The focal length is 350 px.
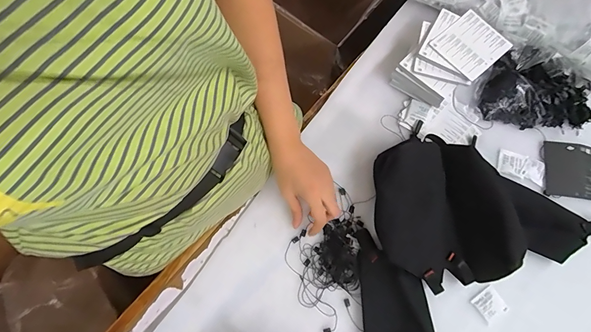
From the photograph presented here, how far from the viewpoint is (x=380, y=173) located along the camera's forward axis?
51.9 centimetres

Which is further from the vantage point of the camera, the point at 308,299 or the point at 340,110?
the point at 340,110

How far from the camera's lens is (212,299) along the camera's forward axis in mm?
497

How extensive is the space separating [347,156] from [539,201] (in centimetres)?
29.7

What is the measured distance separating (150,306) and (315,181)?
0.973 ft

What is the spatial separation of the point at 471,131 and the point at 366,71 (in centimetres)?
19.8

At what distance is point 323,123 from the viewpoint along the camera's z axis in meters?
0.57

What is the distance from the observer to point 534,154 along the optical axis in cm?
56.6

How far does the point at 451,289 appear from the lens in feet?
1.66

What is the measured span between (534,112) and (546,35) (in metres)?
0.13

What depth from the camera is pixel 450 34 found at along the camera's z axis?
22.12 inches

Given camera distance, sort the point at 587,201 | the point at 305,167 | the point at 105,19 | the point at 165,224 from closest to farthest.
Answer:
the point at 105,19 → the point at 165,224 → the point at 305,167 → the point at 587,201

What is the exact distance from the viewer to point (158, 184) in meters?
0.30

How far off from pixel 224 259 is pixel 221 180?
0.18 meters

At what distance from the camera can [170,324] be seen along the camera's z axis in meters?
0.49

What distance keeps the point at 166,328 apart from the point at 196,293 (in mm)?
60

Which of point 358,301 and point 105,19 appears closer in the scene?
point 105,19

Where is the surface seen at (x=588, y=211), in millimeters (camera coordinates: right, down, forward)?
(453, 70, 536)

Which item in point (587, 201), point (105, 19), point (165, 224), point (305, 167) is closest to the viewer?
point (105, 19)

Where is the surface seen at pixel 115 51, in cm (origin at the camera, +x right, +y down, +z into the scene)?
(-10.7, -6.8, 20.6)

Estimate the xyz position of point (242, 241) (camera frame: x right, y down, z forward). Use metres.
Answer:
(-0.078, 0.113, 0.521)

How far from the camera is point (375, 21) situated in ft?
2.77
